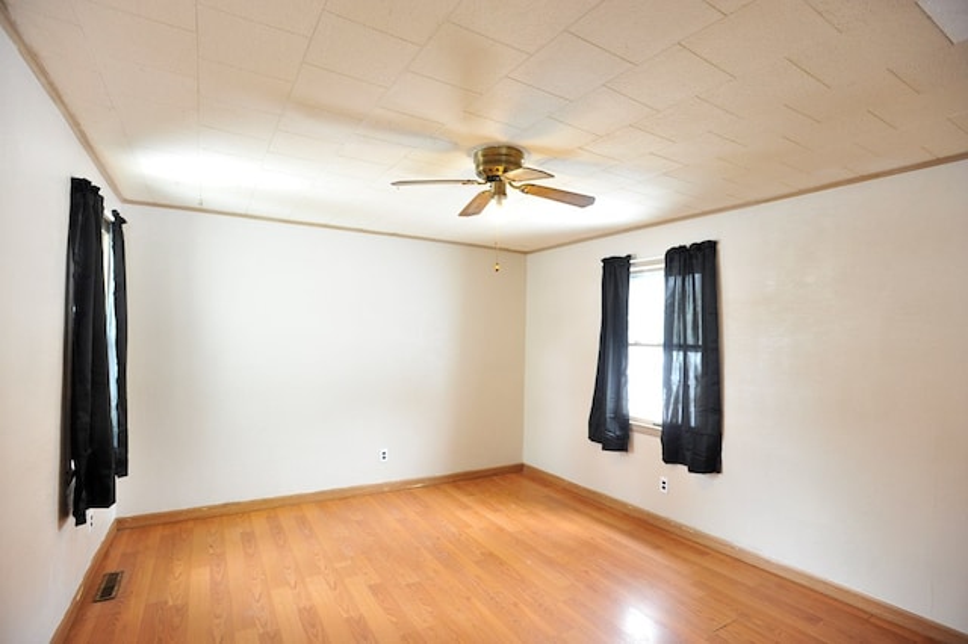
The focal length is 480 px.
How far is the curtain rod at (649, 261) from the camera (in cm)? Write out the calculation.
Edges: (631, 261), (663, 260)
True size ≈ 28.2 cm
Apparent size = √((663 − 631)² + (261 − 260)²) = 32 px
Distance from the camera = focal length × true size / apparent size = 480 × 28.2 / 32 = 423.0 cm
